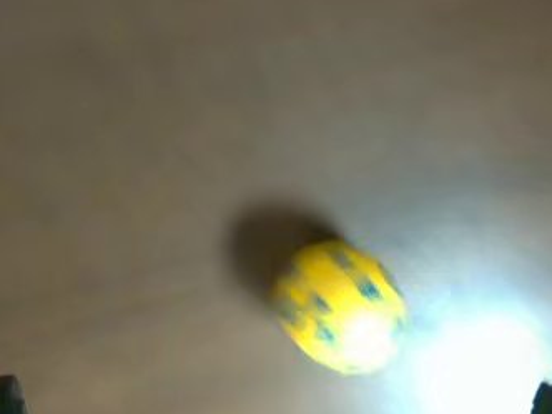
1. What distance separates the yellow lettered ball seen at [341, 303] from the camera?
267 mm
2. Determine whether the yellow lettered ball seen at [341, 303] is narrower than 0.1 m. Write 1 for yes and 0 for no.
1
